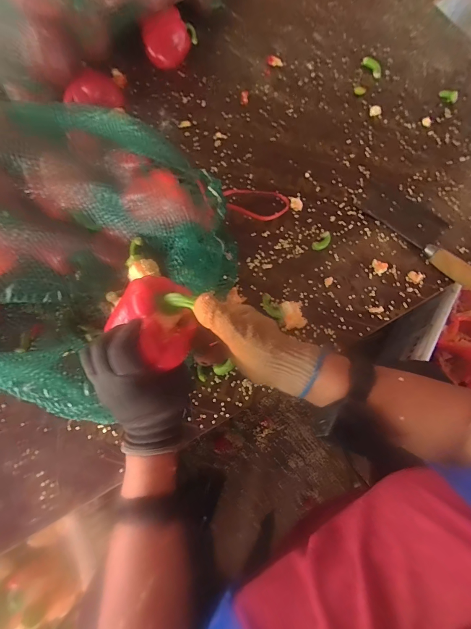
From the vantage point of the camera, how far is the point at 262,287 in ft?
1.72

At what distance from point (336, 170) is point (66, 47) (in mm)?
525

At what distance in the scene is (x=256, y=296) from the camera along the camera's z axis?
0.52m

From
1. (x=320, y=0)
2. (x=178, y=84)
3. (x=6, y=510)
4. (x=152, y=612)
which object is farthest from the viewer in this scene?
(x=320, y=0)

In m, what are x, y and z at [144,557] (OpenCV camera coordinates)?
(-0.082, 0.219, 0.270)

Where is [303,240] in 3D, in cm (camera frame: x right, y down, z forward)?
(12.0, -12.8, 55.4)

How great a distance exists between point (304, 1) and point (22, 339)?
0.94 m

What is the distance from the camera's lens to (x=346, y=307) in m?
0.51

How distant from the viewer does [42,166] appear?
1.661 feet

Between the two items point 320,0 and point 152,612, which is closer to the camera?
point 152,612

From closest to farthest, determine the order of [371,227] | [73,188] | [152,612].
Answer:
[152,612]
[73,188]
[371,227]

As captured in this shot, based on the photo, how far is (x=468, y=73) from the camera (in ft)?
2.24

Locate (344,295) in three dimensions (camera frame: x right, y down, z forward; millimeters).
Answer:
(182, -31, 519)

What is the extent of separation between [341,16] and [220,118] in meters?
0.40

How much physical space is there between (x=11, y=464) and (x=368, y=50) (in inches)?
39.70

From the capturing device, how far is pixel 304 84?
0.68m

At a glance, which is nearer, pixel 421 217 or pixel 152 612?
pixel 152 612

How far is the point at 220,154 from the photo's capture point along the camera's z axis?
0.62 meters

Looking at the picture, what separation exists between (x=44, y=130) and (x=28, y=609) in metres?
0.72

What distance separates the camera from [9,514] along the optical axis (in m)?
0.40

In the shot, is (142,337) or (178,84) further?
(178,84)

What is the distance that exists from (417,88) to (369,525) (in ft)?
2.65

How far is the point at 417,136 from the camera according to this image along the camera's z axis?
0.63 meters
